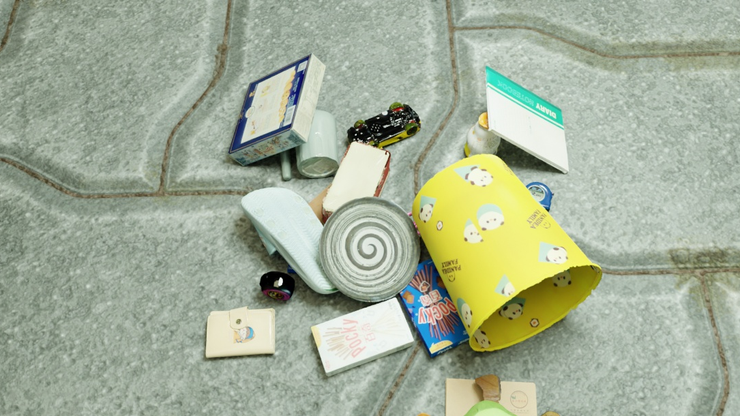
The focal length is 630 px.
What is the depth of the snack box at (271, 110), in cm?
119.3
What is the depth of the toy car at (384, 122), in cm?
122.7
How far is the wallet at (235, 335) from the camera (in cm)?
106.8
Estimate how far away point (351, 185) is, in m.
1.099
